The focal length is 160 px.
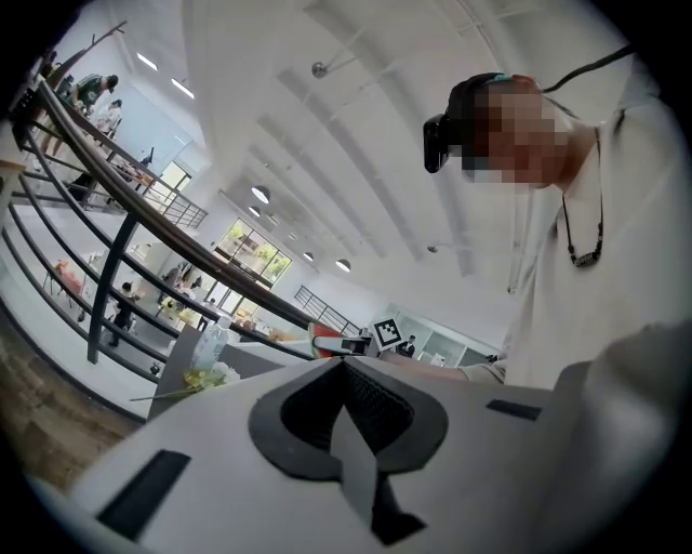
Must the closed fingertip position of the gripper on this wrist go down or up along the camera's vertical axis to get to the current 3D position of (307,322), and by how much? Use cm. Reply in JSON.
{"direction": "down", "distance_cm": 20.5}

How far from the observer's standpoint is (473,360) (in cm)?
378.4

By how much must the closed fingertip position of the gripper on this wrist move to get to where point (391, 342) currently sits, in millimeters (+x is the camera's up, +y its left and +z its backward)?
(-85, -95, -217)

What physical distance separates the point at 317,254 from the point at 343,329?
3.960m

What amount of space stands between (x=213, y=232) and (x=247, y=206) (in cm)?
180.0

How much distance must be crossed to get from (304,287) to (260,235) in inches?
131.42

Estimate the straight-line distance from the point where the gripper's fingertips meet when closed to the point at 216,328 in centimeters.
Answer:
38.8

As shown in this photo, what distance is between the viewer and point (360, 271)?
660.6 cm

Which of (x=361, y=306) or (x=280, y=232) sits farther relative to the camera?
(x=280, y=232)

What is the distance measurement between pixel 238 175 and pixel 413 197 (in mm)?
6153

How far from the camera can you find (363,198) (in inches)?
157.11

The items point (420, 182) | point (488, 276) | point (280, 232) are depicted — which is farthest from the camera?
point (280, 232)

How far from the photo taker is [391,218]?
12.435 feet

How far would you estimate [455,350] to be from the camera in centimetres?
425.7

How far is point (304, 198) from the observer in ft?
17.061

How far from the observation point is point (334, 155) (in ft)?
10.496

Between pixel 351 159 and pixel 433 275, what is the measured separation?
3.824 metres

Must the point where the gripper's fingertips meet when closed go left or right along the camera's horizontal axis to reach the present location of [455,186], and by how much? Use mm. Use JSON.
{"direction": "right", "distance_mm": 1823}

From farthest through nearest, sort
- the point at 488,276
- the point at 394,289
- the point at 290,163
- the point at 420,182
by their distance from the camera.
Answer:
the point at 394,289 > the point at 290,163 > the point at 488,276 > the point at 420,182

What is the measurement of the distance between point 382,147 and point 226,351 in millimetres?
3446

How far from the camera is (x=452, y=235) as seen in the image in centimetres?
285.8

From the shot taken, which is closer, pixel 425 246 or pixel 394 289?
pixel 425 246

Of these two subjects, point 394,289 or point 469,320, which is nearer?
point 469,320

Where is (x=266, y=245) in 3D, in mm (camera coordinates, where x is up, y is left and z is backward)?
(1548, 3675, -7349)

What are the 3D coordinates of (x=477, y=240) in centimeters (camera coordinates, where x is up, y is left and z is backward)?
(73.7, -269.2, -271.5)

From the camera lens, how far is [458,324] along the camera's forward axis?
3.420 metres

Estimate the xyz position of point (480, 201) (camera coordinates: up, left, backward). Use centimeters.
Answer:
(121.3, -219.9, -203.4)
